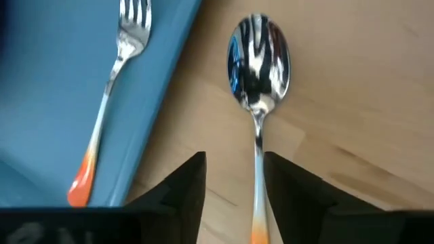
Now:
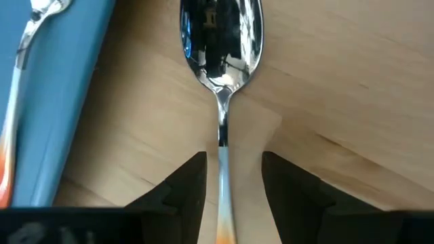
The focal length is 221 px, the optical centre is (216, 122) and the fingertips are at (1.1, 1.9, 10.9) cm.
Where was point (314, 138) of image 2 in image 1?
[334, 150]
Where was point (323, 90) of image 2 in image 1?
[339, 111]
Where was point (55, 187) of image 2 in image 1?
[128, 186]
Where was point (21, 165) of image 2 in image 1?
[100, 168]
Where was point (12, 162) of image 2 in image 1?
[94, 164]
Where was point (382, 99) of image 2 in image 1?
[389, 118]
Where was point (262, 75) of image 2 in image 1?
[291, 100]
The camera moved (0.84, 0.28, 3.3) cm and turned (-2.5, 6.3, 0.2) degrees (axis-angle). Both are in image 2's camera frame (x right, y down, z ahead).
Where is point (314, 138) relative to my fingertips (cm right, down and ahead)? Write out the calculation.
Same point in image 1: (334, 150)
Lens distortion: small, but there's too little parallax to triangulate reliably
Depth by eye ≈ 10.2 cm
Right of the camera = (x - centre x) * depth / focal length = (314 - 216) * 10.2 / 221 = 4.5 cm
Down from the camera = (y - centre y) * depth / focal length = (138 - 122) * 10.2 / 221 = 0.7 cm
Offset = (right, down, depth) - fingertips = (4.5, 0.7, 10.2) - (1.1, 1.9, 10.9) = (3.4, -1.2, -0.7) cm
Would closing now pinch that exact spot? maybe
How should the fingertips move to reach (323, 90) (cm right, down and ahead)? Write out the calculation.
Same point in image 1: (339, 111)
Lens distortion: small, but there's too little parallax to triangulate reliably
Depth by eye ≈ 9.6 cm
Right of the camera = (x - centre x) * depth / focal length = (323 - 216) * 9.6 / 221 = 4.6 cm
Down from the camera = (y - centre y) * depth / focal length = (90 - 122) * 9.6 / 221 = -1.4 cm
Offset = (right, down, depth) - fingertips = (4.6, -1.4, 9.6) - (1.1, 1.9, 10.9) = (3.5, -3.3, -1.3) cm
Would closing now pinch that exact spot? no
